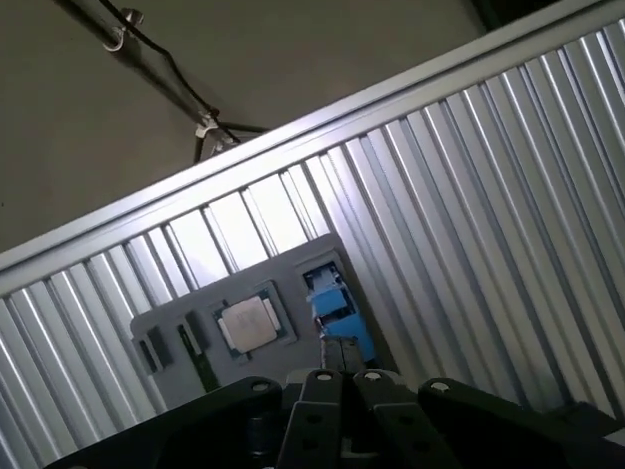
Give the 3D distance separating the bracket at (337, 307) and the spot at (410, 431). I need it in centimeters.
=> I get 12 cm.
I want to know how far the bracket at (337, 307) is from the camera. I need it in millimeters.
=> Estimated at 204 mm.
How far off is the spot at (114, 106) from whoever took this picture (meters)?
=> About 1.10 m.
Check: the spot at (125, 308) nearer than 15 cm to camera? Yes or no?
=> No.
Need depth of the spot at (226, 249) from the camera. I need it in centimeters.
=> The camera is 36 cm from the spot at (226, 249).
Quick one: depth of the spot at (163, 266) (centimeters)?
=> Around 36 cm.
